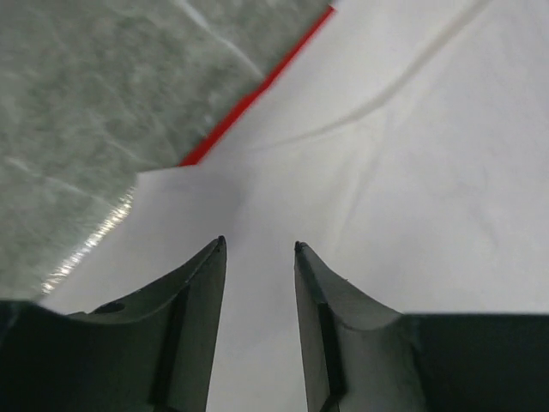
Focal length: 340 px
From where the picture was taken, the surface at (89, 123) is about 189 millimeters away.
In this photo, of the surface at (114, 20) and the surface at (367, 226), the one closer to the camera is the surface at (114, 20).
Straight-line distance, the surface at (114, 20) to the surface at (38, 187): 104 millimeters.
